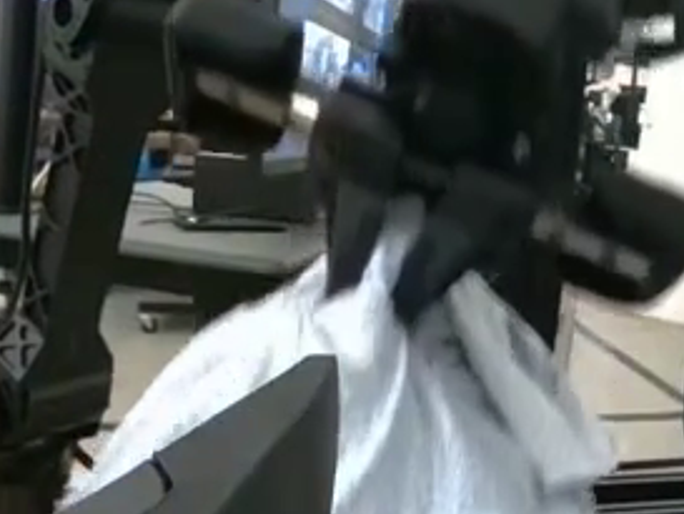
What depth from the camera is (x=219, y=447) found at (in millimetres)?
79

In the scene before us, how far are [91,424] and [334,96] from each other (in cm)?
40.7

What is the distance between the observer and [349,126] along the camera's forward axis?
0.830ft

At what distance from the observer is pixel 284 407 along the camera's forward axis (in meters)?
0.090

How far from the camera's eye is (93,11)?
445 millimetres

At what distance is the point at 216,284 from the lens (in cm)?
96.3

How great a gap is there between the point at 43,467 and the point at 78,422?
3.7 cm

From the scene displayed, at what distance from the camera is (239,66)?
0.273 m

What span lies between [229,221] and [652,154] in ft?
10.243

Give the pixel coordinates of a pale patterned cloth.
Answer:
(387,470)

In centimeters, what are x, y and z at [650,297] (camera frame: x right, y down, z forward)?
(10.8, 1.4, 27.5)

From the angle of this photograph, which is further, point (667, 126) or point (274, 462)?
point (667, 126)

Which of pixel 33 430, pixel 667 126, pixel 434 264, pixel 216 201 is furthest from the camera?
pixel 667 126

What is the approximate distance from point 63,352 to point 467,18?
0.398 meters

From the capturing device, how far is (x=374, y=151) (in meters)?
0.253

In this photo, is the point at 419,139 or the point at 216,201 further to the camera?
the point at 216,201

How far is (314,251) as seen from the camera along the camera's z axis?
101.0 cm

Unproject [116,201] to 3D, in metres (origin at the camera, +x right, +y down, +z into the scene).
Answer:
(-0.136, -0.034, 0.518)
